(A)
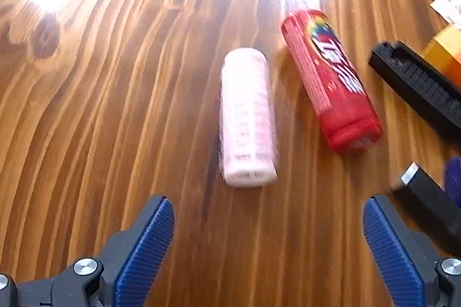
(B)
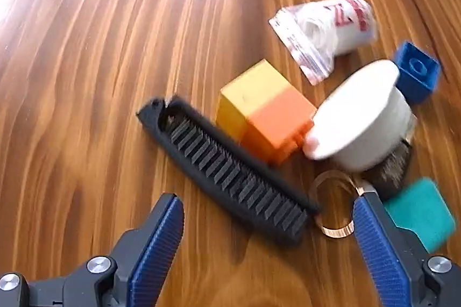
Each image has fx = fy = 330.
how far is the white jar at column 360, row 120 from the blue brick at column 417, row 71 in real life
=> I'd say 10.5 cm.
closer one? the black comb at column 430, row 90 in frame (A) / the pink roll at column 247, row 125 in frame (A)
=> Should be the pink roll.
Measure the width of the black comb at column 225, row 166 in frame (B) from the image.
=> 2.8 cm or so.
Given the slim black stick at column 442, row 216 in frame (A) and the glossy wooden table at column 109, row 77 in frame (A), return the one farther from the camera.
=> The glossy wooden table sits farther back.
